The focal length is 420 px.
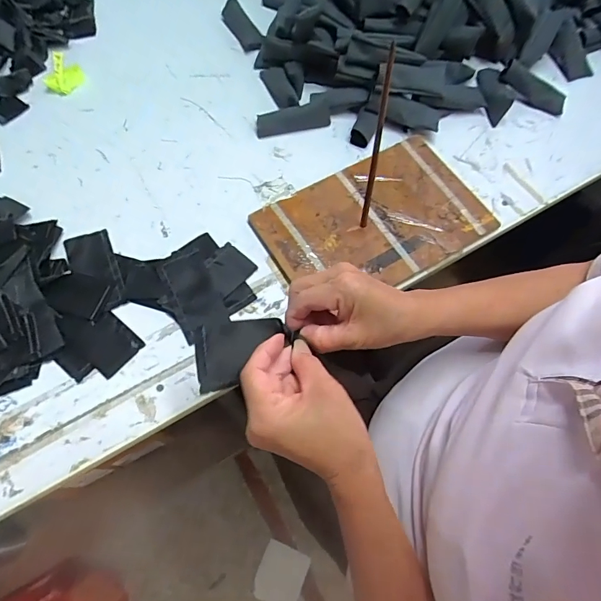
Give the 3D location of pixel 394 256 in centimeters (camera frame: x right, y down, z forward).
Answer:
(11.5, -5.4, 50.9)

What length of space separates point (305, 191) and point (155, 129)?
0.25m

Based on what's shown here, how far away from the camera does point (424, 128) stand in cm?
59.4

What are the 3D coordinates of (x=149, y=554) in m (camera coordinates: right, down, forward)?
(-0.371, 0.622, 1.018)

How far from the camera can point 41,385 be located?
0.46 meters

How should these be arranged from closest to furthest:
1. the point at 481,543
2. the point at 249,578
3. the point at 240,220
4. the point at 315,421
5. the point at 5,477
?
the point at 481,543
the point at 315,421
the point at 5,477
the point at 240,220
the point at 249,578

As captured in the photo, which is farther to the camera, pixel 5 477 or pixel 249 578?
pixel 249 578

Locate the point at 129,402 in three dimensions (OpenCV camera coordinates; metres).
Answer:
(-0.186, 0.110, 0.451)

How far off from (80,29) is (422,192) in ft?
2.11

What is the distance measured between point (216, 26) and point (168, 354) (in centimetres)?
59.8

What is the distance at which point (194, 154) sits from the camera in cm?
59.2

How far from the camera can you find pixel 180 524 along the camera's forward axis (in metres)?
1.06

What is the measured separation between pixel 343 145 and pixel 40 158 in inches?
17.06

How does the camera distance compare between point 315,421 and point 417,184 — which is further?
point 417,184

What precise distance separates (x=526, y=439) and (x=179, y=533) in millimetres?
1051

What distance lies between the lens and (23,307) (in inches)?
18.68

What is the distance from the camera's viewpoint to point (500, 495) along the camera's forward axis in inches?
9.13

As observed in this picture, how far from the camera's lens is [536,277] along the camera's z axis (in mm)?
385

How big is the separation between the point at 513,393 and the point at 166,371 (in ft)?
1.14

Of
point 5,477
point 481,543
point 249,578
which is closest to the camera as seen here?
point 481,543

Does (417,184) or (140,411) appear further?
(417,184)

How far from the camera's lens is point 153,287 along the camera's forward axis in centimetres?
50.1

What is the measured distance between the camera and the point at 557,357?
0.870ft
